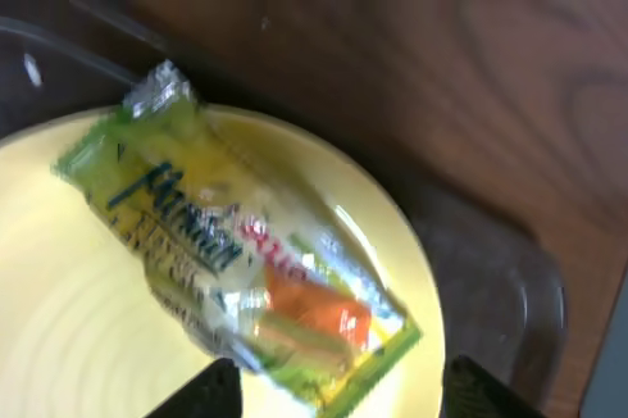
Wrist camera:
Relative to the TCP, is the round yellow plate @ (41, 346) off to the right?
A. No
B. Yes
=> A. No
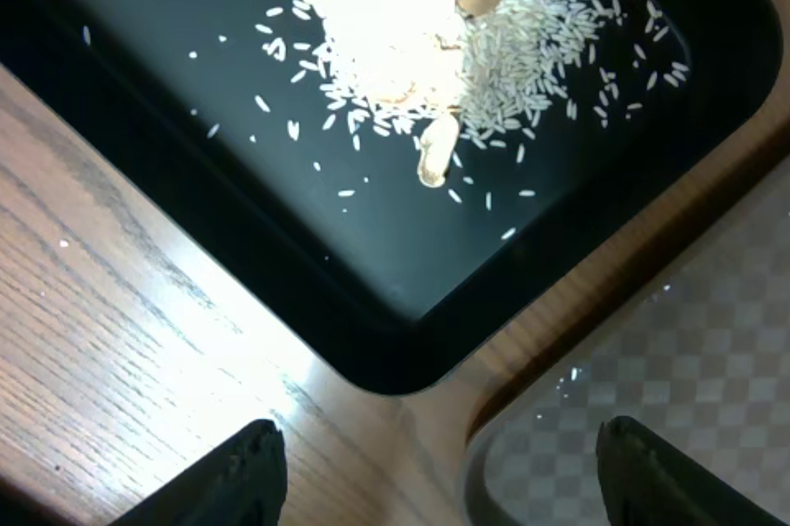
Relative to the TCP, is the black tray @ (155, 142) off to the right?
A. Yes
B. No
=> B. No
